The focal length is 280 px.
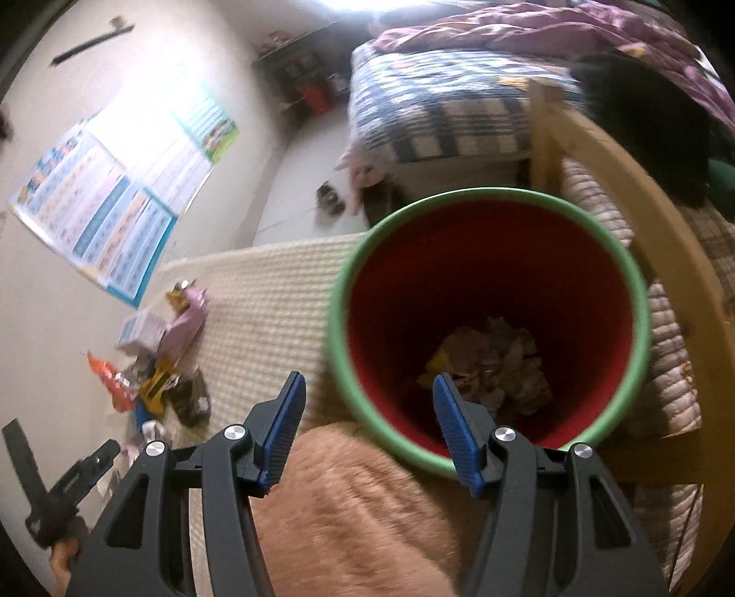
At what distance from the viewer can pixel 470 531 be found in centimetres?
13.2

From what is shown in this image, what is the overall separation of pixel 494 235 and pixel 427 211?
77 millimetres

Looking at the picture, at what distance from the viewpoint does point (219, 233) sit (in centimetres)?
105.5

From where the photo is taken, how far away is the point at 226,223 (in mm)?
1104

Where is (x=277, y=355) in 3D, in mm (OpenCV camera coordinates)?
(-90, 45, 268)

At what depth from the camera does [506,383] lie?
1.090 ft

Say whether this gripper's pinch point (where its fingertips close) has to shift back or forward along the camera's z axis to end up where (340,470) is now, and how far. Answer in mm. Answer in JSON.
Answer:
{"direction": "forward", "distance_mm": 20}

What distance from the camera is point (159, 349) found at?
305 mm

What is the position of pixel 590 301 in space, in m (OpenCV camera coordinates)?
(0.208, -0.009, 0.203)

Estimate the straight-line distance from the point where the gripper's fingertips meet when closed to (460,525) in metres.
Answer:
0.116

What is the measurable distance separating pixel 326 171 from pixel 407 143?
1.135 m

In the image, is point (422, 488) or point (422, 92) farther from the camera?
point (422, 92)

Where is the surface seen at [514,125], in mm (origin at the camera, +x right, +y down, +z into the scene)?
(210, -265, 299)

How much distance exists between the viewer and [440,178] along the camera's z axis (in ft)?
1.273

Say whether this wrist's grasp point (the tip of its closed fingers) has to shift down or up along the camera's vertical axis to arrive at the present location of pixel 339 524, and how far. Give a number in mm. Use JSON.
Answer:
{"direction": "down", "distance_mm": 80}

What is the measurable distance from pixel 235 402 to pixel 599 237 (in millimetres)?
373

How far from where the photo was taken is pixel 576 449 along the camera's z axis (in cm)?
6.2

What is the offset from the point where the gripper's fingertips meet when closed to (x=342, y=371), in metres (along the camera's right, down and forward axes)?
(-0.018, 0.006, 0.062)

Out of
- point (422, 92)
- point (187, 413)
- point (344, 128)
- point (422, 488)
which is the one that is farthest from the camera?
point (344, 128)

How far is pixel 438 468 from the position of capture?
143 millimetres

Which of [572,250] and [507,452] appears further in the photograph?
[572,250]

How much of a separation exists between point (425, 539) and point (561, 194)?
0.401 metres

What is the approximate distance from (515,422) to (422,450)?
22.9cm

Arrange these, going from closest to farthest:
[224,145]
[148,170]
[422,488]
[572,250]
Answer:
[422,488] < [572,250] < [148,170] < [224,145]

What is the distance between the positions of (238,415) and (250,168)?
58.23 inches

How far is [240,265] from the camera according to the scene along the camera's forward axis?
1.223ft

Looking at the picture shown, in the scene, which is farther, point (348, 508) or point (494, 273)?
point (494, 273)
